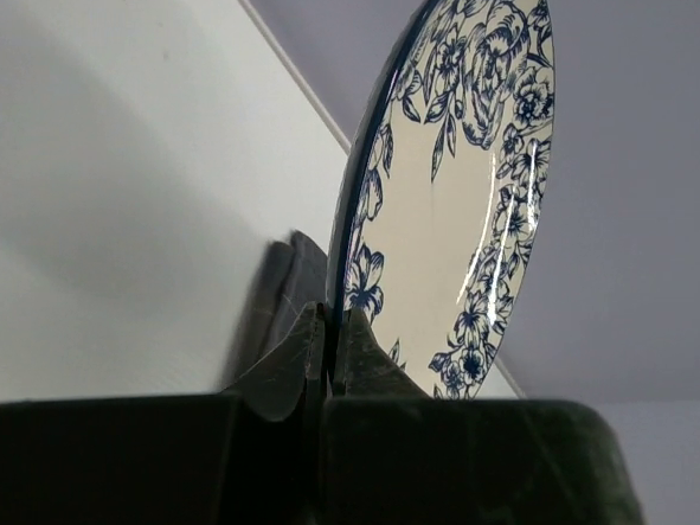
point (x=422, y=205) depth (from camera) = 19.0 cm
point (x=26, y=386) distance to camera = 23.5 cm
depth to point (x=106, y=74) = 31.6 cm
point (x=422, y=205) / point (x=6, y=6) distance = 27.6 cm
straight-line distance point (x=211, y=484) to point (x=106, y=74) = 35.3 cm
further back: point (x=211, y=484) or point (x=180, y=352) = point (x=180, y=352)
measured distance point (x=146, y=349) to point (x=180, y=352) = 2.6 cm
